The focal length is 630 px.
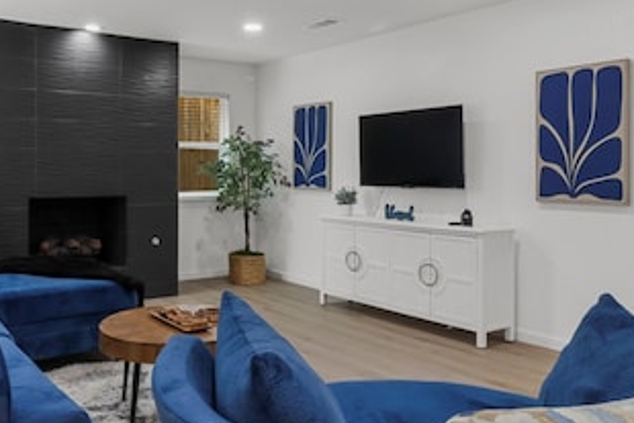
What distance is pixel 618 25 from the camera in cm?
403

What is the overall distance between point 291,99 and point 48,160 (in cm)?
261

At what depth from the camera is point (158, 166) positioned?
5724 mm

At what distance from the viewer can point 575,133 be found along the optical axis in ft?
13.9

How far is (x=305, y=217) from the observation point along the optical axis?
21.3 feet

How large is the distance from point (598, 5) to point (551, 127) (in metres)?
0.80

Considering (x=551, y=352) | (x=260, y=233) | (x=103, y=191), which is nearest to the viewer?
(x=551, y=352)

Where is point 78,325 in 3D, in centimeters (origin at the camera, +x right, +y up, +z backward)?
(-139, -66, -359)

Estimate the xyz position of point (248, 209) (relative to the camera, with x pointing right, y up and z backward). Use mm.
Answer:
(-732, 27, -6574)

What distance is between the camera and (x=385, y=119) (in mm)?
5436

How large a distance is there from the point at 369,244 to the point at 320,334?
3.17 feet

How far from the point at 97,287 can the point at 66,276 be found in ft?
0.86

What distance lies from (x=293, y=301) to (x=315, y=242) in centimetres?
87

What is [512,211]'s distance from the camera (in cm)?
465

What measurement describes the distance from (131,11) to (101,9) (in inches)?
9.0

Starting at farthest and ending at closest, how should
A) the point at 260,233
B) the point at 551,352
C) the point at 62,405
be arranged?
the point at 260,233 > the point at 551,352 > the point at 62,405

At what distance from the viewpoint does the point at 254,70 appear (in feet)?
23.0

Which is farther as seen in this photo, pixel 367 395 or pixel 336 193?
pixel 336 193

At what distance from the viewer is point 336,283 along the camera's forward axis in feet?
18.2

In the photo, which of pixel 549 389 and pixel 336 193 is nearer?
pixel 549 389

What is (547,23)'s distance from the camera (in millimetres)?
4384

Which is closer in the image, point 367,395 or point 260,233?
point 367,395

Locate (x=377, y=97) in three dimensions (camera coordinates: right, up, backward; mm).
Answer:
(514, 1020, -5657)
